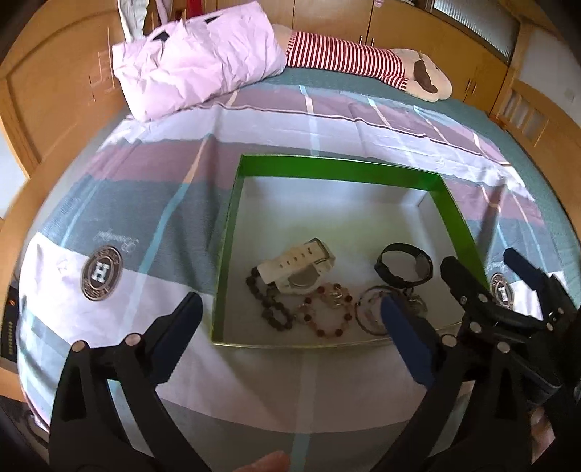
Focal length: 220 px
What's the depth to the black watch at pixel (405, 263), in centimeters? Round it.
approx. 26 centimeters

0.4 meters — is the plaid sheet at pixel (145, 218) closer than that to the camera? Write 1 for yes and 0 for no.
1

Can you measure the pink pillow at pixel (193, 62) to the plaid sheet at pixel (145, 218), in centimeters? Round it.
approx. 43 centimeters

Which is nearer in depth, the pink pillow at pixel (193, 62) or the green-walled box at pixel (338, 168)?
the green-walled box

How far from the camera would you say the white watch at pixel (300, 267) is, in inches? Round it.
approx. 7 inches

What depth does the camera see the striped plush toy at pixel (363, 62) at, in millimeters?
approx. 699 millimeters

